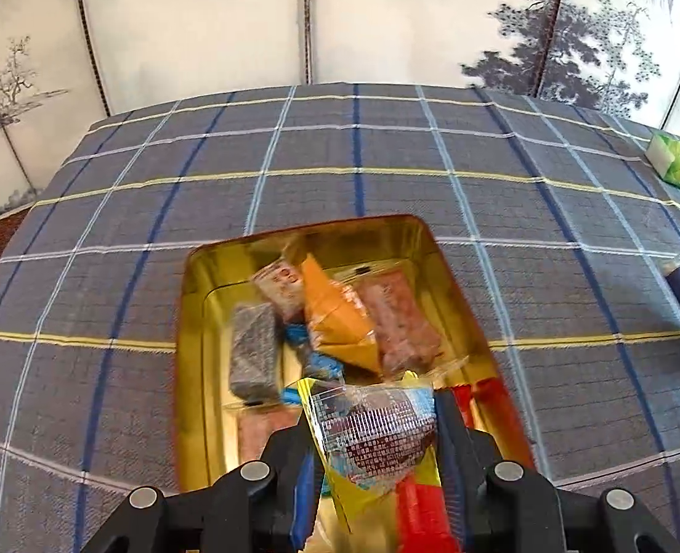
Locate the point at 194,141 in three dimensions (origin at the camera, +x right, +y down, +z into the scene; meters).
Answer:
(-0.203, -0.186, 0.473)

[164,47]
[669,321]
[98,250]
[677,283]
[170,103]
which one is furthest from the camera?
[164,47]

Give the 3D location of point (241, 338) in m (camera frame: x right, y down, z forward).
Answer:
(-0.060, 0.037, 0.224)

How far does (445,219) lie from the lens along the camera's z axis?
0.346 metres

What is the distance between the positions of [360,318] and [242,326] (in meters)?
0.073

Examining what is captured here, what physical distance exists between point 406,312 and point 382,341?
0.088ft

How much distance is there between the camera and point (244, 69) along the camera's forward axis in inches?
27.33

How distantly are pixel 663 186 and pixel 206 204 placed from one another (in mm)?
627

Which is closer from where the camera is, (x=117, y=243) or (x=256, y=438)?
(x=256, y=438)

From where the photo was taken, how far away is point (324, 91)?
56.3cm

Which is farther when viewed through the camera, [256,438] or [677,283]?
[677,283]

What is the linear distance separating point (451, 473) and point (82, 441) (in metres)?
0.265

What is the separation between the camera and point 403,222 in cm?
27.7

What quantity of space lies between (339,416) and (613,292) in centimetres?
31.1

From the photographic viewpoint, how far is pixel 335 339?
22.6 centimetres

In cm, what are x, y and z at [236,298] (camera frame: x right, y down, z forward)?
(-8.1, 1.6, 28.7)

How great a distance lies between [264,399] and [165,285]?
15.2 cm

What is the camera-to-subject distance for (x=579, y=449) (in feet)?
0.644

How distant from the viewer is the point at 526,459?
158 millimetres

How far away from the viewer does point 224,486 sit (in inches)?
2.73

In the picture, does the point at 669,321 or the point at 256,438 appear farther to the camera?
the point at 669,321

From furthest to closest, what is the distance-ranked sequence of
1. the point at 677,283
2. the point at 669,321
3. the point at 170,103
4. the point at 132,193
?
the point at 170,103
the point at 132,193
the point at 669,321
the point at 677,283

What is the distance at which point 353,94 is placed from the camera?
1.817 feet
